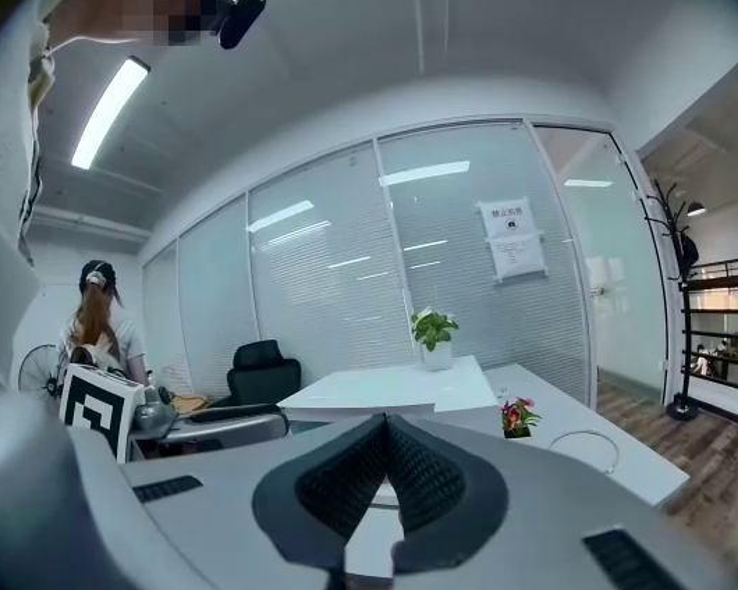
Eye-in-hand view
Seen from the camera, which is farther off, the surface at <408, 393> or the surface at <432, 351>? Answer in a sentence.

Comparing the surface at <432, 351> and the surface at <408, 393>, the more distant object is the surface at <432, 351>.

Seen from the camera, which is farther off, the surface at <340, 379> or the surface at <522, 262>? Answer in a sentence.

Comparing the surface at <522, 262> and the surface at <340, 379>, the more distant object is the surface at <522, 262>.

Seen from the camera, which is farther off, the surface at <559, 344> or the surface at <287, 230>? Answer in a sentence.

Comparing the surface at <287, 230> and the surface at <559, 344>, the more distant object is the surface at <287, 230>.

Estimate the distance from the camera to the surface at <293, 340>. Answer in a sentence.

Seen from the camera, the surface at <293, 340> lies at a depth of 143.2 cm.

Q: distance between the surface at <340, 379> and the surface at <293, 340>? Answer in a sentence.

The straight-line distance between the surface at <340, 379> and the surface at <293, 340> is 96.9 cm.

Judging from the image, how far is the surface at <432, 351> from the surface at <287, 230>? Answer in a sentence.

The distance separating the surface at <432, 351> and the surface at <287, 230> is roughly 143.5 cm.

